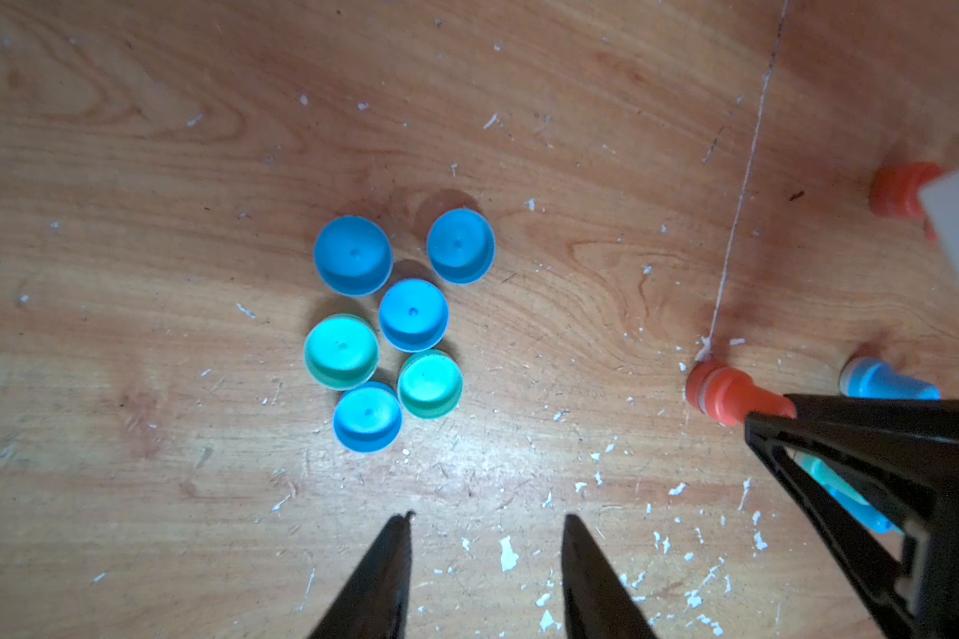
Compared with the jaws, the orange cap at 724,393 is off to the right.
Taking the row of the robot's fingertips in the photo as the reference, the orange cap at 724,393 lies above it.
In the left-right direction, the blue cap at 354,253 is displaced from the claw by 1.8 in left.
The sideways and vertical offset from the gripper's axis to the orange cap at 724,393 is 4.6 in right and 1.0 in down.
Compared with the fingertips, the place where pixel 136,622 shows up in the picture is lower.
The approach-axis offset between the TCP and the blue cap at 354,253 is 2.7 in.
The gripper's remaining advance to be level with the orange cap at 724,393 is 3.4 in.
